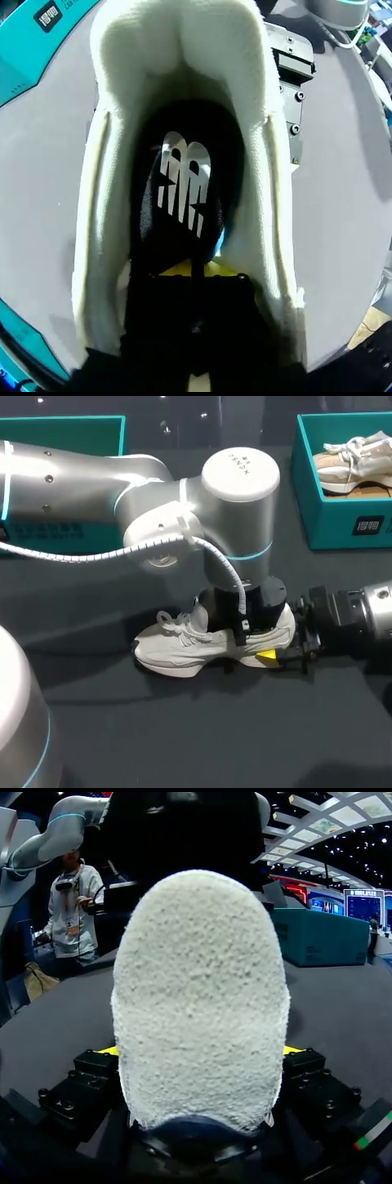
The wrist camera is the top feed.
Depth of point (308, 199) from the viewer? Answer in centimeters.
The camera is 14.1 centimeters from point (308, 199).
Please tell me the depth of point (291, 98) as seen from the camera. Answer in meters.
About 0.072 meters from the camera.
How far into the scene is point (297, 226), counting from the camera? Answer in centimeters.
It's about 14.0 centimeters away.
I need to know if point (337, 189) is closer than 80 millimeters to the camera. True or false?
false
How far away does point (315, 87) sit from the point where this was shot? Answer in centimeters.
Estimated at 14.2 centimeters.
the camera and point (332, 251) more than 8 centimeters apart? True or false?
true
